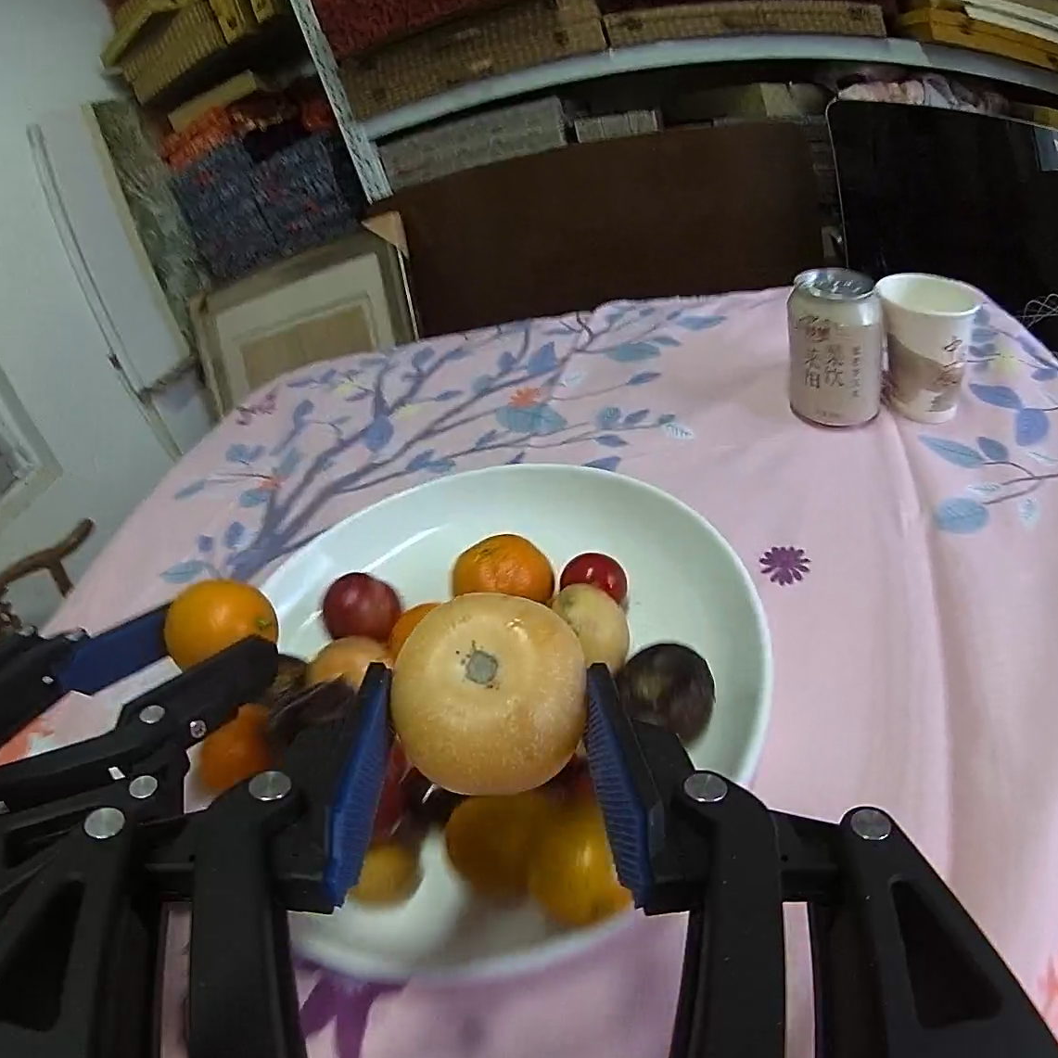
| the orange z distance from camera (centimetres) | 16 |
| more distant of the plate / the pale yellow round fruit | plate |
| width (the pale yellow round fruit) (centimetres) | 4 |
